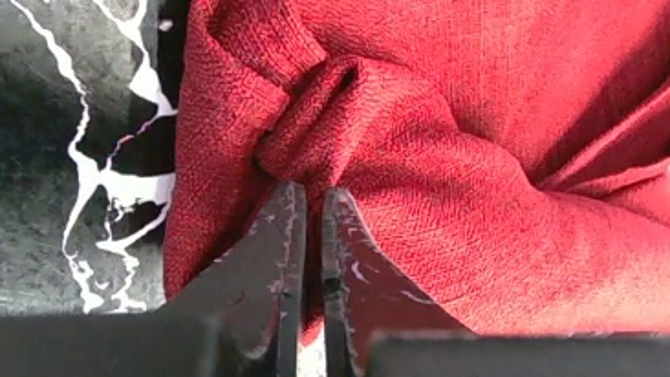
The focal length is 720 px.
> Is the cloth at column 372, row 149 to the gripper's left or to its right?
right
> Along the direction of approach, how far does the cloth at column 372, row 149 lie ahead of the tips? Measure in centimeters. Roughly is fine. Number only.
1
